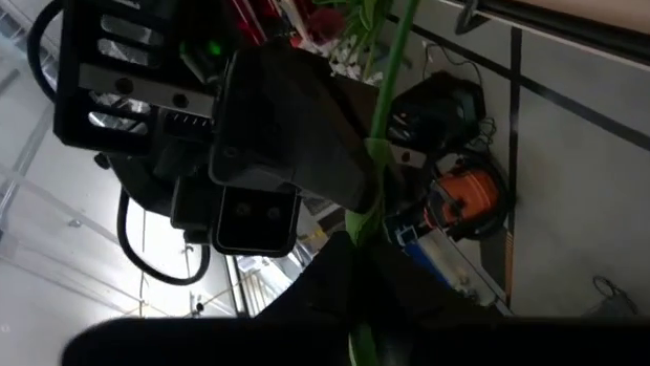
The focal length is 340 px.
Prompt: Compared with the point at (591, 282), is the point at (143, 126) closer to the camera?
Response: yes

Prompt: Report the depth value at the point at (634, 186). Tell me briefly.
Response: 1.58m from the camera.

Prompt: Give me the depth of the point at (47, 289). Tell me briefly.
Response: I'd estimate 2.36m.

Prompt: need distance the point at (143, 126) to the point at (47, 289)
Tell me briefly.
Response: I get 2.97m.

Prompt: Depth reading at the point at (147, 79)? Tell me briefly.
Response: I'd estimate 0.15m.

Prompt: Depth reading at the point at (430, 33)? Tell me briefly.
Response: About 2.56m.

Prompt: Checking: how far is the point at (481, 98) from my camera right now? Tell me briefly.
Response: I'd say 2.38m.

